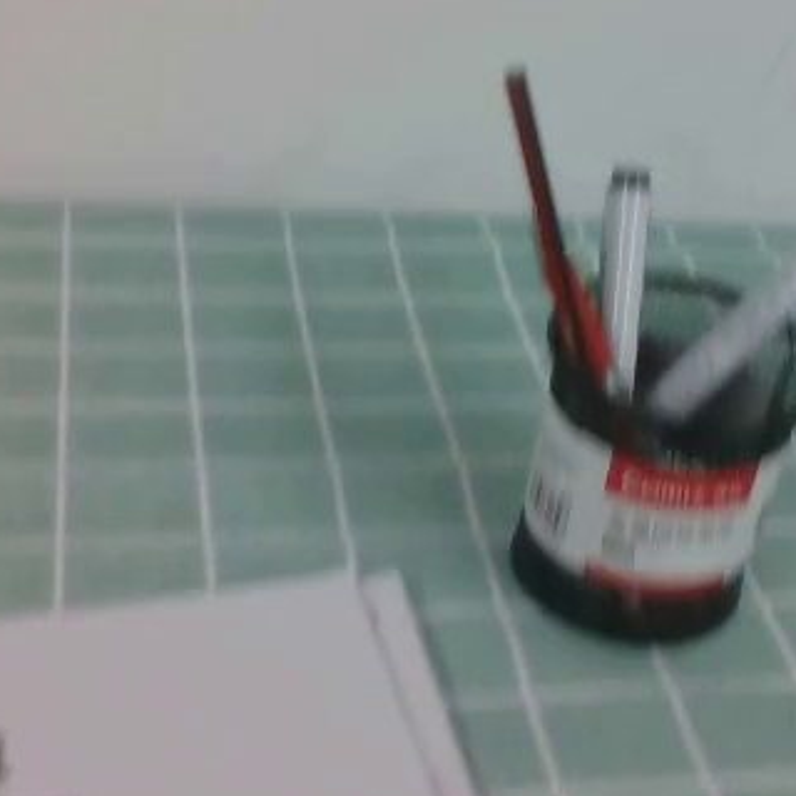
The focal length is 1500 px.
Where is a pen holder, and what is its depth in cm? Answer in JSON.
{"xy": [635, 536], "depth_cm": 47.0}
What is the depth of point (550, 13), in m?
0.66
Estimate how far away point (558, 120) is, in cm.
69.7
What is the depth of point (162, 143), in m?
0.67
